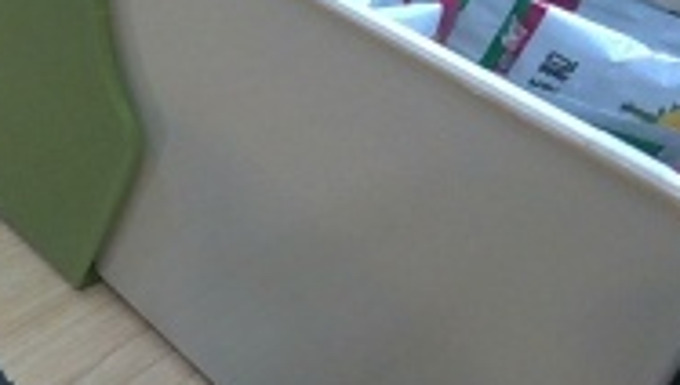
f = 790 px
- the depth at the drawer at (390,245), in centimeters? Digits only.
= 10.5
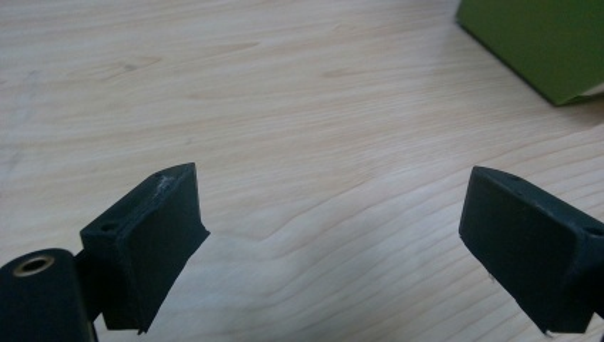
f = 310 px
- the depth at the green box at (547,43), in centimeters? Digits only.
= 19.1
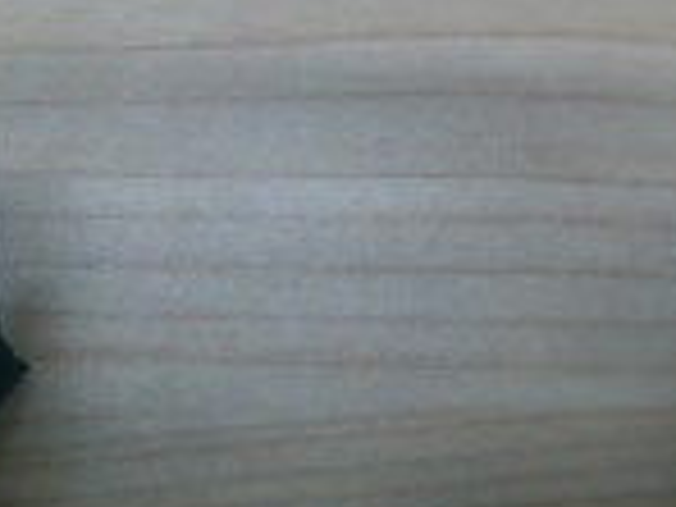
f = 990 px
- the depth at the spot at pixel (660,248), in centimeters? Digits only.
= 10.4
